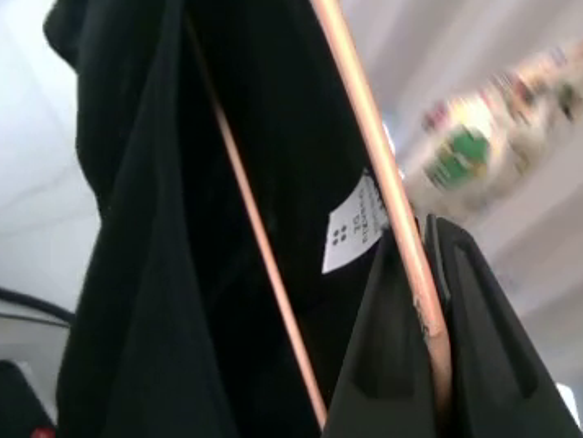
How far from the camera would you say the point at column 35, row 200 is? -> The camera is 1.3m from the point at column 35, row 200.
Where along the depth axis is the point at column 560, row 8, counting from the camera? -> Approximately 1.1m.
How far off is the point at column 565, row 188 from the point at column 484, row 64? -> It's about 0.4m.
